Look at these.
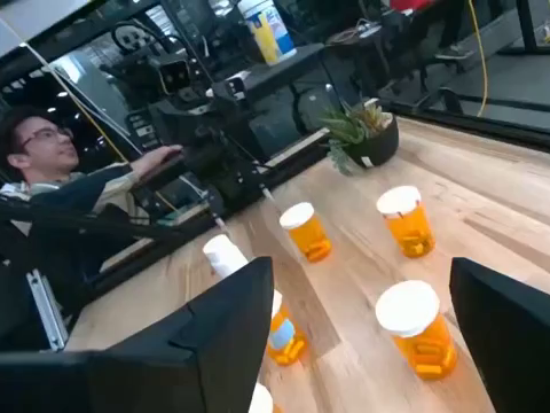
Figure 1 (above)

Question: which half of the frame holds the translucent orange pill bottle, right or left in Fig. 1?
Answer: right

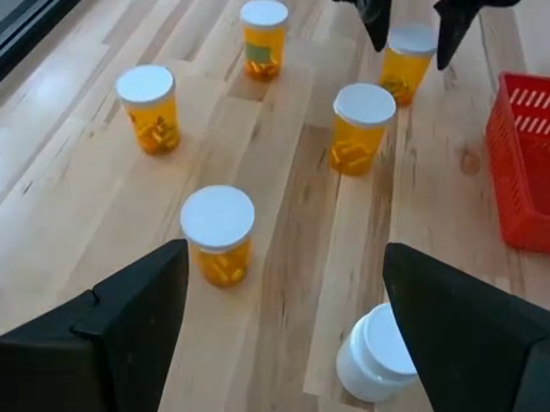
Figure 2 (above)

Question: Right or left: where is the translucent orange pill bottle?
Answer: right

